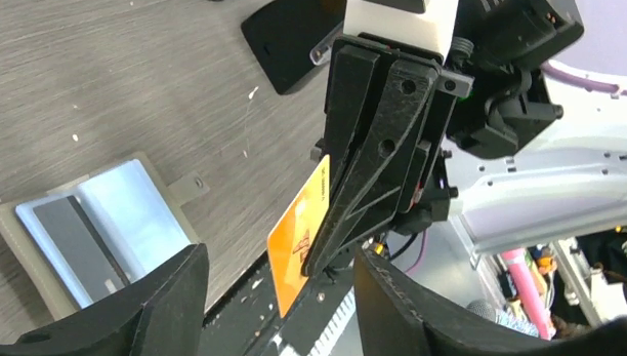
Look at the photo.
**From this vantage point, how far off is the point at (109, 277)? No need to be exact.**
13 in

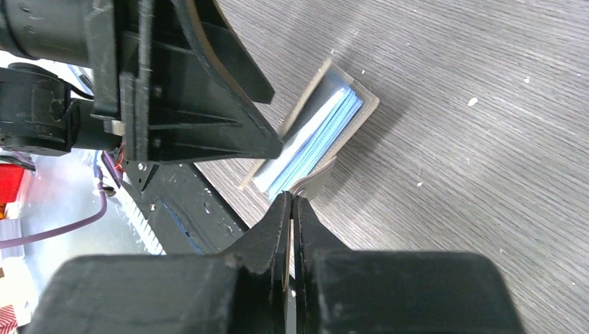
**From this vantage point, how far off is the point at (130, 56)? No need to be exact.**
5 in

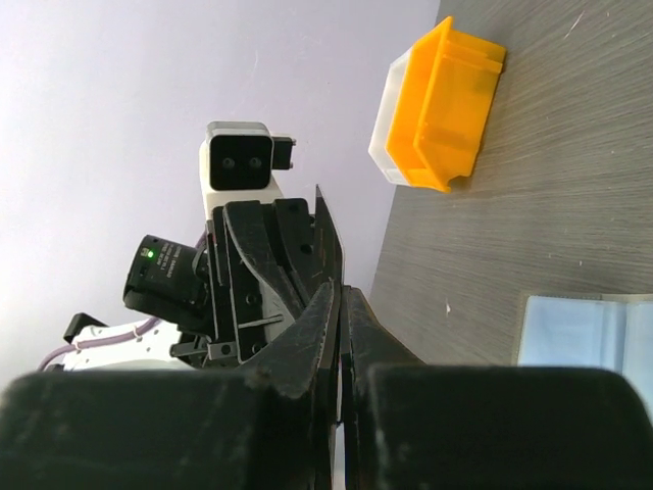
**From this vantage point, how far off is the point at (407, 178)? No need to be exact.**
23 in

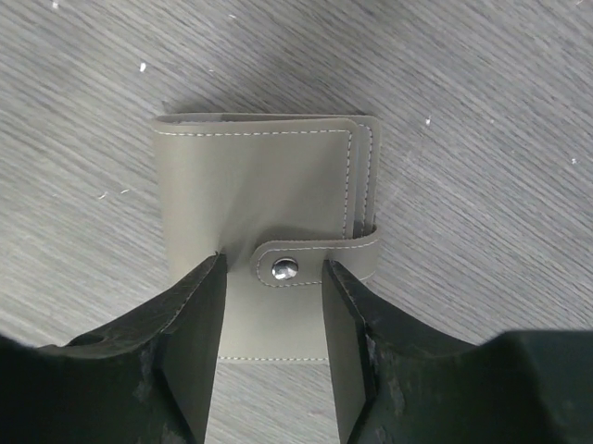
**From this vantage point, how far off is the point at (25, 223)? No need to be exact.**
7 in

